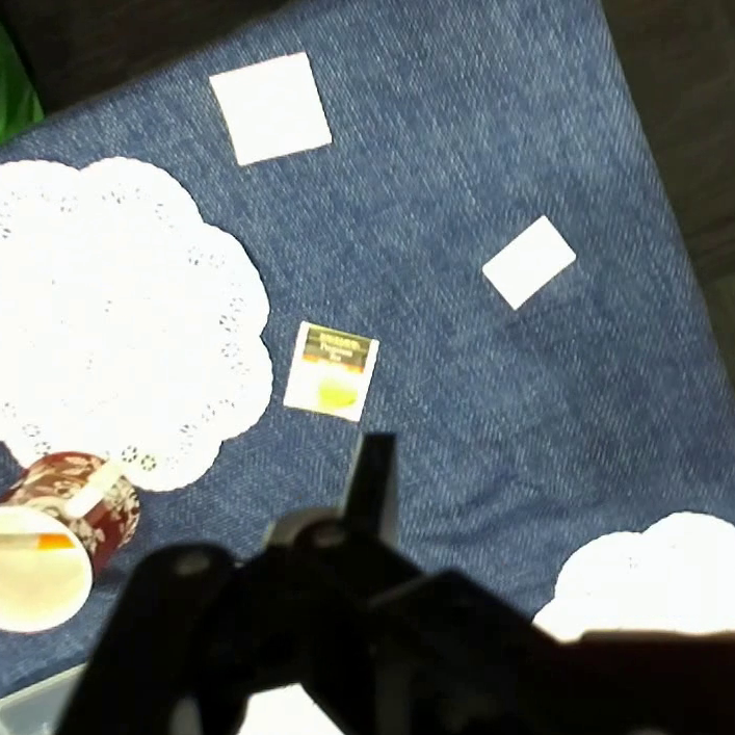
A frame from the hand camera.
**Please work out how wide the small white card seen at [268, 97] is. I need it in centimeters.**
~6.4 cm

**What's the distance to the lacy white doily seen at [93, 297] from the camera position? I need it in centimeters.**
~53.0 cm

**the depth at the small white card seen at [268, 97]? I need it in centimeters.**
~49.6 cm

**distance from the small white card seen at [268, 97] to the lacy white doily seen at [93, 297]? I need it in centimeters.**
~18.5 cm

